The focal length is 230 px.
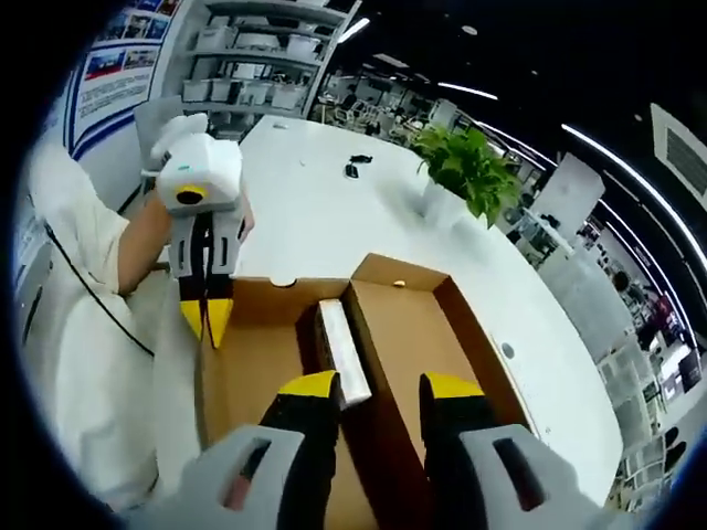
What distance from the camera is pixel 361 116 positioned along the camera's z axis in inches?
178.33

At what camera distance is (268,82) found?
1496mm

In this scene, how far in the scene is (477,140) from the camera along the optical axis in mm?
516

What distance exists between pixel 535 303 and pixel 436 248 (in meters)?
0.43

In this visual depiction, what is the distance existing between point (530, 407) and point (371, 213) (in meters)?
0.61

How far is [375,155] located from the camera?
1.14 m

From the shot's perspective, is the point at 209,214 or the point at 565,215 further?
the point at 565,215

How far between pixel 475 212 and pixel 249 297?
0.60 meters

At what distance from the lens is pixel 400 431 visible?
0.17 meters

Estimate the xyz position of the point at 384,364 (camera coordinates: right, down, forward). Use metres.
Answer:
(0.012, 0.090, 0.206)

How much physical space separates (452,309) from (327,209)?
1.228 ft

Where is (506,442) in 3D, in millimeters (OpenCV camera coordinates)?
(41, 53, 48)

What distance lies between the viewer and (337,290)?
27.0cm

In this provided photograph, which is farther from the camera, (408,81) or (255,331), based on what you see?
(408,81)

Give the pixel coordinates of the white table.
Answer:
(320, 210)

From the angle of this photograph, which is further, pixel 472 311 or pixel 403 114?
pixel 403 114

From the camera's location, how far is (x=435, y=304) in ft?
1.10

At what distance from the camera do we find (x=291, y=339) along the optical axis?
10.97 inches
